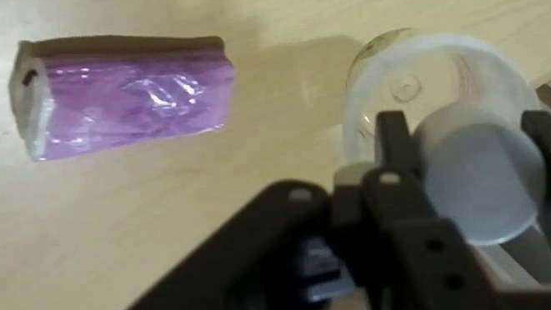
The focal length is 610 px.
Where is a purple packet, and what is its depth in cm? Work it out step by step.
Position in the image: (96, 102)
Edges: (13, 110), (230, 96)
Span in pixels = √((230 − 13)² + (110 − 96)²) = 217 px
Actual span ≈ 11.9 cm
Distance from the camera = focal length × actual span / span in pixels = 610 × 11.9 / 217 = 33.5 cm
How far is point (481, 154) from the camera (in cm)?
15.0
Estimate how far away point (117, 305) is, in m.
0.453
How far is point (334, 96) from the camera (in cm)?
47.9
